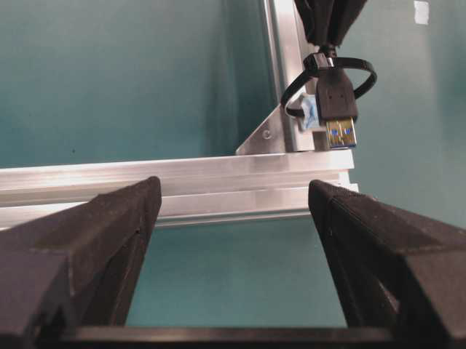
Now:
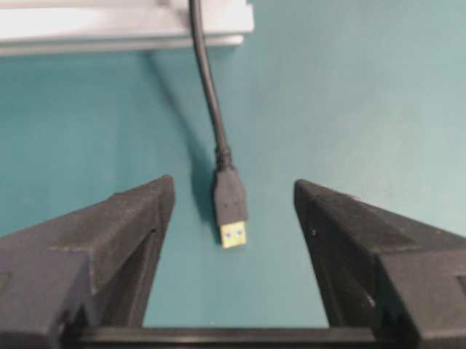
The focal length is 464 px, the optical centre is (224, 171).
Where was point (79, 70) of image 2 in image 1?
[200, 239]
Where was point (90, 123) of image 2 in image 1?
[208, 288]
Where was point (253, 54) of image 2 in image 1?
hidden
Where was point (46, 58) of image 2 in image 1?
[172, 228]
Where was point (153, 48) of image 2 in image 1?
[265, 218]
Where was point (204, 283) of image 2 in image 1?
out of view
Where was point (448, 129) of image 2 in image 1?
out of view
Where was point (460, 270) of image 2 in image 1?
on the gripper
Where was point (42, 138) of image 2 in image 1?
[165, 303]
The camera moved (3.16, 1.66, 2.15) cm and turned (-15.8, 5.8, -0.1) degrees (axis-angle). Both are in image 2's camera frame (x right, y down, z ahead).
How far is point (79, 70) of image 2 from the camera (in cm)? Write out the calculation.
In image 1: (200, 239)
Lens distortion: small
With the camera's turn undone = (200, 239) rotated by (15.8, -5.8, 0.1) degrees = (152, 110)
Shift in x = 152 - 79 = 73 px
Pixels from centre = 152 - 224 = -72 px
Depth = (focal length * move right - pixels from centre * move ahead) / shift = (464 * 3.16 - (-72) * 2.15) / 73 = (1466.24 - (-154.8)) / 73 = 1621.04 / 73 = 22.2 cm
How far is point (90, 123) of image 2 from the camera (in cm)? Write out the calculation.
In image 1: (208, 288)
Lens distortion: small
With the camera's turn undone = (208, 288) rotated by (15.8, -5.8, 0.1) degrees = (161, 158)
Shift in x = 161 - 90 = 71 px
Pixels from centre = 161 - 224 = -63 px
Depth = (focal length * move right - pixels from centre * move ahead) / shift = (464 * 3.16 - (-63) * 2.15) / 71 = (1466.24 - (-135.45)) / 71 = 1601.69 / 71 = 22.6 cm
